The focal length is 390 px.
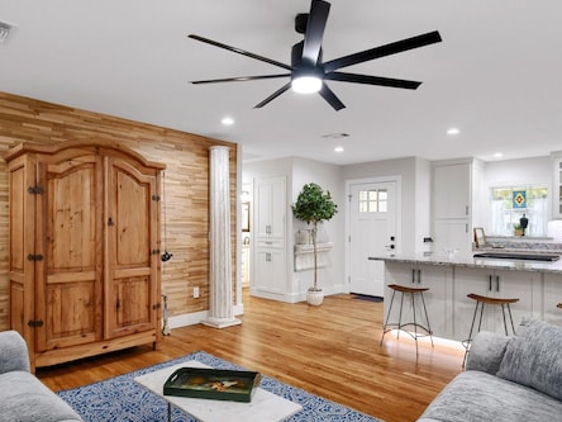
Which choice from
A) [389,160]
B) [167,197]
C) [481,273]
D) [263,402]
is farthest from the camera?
[389,160]

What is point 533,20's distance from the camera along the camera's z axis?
2.39m

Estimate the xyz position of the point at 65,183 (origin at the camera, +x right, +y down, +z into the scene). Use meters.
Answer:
(-1.93, -0.25, 3.36)

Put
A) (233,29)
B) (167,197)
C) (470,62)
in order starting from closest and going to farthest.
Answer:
(233,29) < (470,62) < (167,197)

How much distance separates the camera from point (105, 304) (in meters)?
3.54

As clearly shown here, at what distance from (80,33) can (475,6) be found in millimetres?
2393

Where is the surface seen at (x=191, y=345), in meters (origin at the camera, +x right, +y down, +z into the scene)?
(-0.99, 1.48, 4.19)

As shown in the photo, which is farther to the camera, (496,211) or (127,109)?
(496,211)

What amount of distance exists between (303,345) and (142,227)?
2.15 meters

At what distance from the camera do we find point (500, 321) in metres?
3.70

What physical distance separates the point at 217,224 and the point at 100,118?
1.90m

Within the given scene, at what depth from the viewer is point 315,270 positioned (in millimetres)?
6415

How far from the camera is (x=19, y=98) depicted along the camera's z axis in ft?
11.8

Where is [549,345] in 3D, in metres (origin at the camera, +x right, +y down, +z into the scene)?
(1.39, 0.70, 2.05)

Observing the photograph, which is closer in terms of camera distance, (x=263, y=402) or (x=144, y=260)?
(x=263, y=402)

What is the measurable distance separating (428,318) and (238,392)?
9.33 feet

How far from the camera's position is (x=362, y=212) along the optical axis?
24.5 feet

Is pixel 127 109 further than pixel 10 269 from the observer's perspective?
Yes

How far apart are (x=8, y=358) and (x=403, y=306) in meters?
3.71

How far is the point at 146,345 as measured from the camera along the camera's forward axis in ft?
13.4

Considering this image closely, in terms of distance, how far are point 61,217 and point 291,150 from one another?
3.70m

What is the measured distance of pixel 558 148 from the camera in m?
6.19

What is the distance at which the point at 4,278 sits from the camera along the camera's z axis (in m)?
3.43
